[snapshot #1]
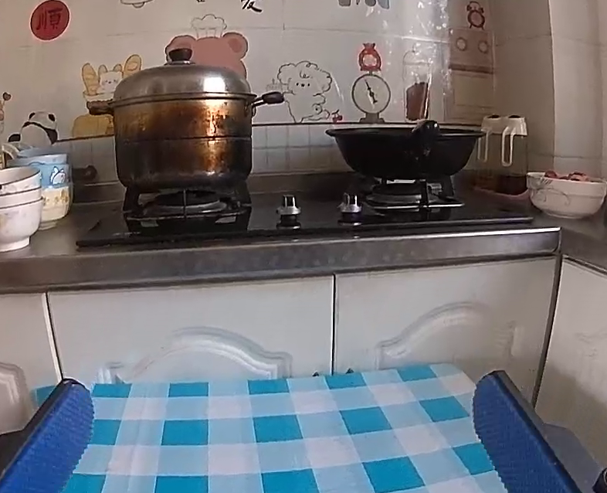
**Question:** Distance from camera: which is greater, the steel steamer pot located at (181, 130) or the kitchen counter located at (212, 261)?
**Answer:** the steel steamer pot

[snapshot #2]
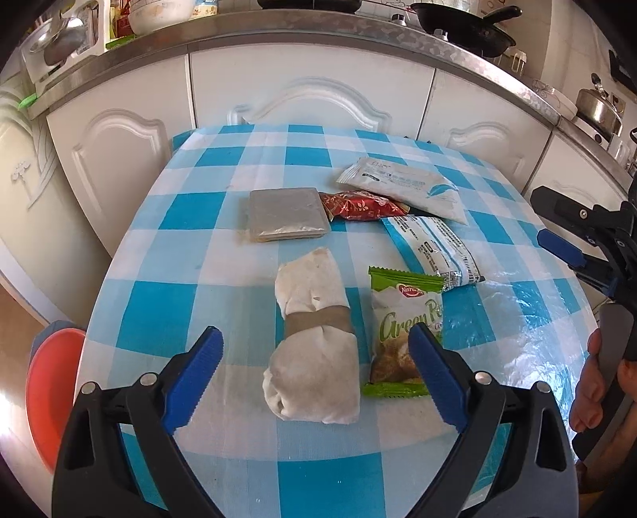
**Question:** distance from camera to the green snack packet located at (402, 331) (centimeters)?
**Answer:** around 13 cm

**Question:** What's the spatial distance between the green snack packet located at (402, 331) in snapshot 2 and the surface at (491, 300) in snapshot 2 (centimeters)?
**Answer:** around 12 cm

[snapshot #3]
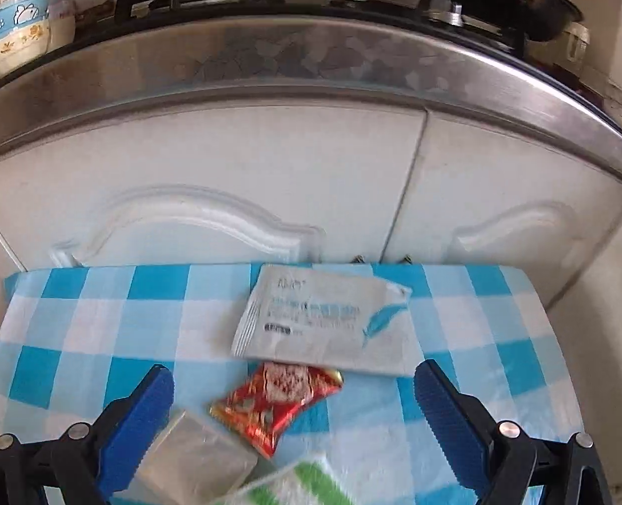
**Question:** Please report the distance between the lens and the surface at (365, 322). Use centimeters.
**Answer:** around 22 cm

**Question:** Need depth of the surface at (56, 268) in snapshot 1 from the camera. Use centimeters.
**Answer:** around 56 cm

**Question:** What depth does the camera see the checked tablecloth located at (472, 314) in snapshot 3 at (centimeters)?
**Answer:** around 27 cm

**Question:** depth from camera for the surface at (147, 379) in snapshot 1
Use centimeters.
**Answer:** around 65 cm

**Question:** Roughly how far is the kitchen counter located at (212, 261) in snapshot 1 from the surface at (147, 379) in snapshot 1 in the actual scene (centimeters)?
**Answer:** around 21 cm

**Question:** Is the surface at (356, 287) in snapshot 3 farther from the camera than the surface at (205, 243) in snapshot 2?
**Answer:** yes

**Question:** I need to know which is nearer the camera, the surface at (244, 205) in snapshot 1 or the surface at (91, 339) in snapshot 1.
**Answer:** the surface at (91, 339) in snapshot 1

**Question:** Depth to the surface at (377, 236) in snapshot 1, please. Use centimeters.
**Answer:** around 65 cm

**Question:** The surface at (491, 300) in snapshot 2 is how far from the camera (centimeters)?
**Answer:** around 18 cm

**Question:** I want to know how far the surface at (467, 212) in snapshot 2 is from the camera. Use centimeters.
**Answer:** around 26 cm

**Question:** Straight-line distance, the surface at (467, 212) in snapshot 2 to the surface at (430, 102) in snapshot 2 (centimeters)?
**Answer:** around 24 cm

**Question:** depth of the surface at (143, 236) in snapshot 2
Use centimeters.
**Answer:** around 18 cm

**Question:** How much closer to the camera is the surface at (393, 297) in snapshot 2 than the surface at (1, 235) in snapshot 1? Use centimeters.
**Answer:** 43 cm

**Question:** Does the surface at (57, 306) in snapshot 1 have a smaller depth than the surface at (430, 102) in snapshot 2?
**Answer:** no

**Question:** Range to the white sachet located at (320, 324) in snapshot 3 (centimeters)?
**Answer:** around 22 cm

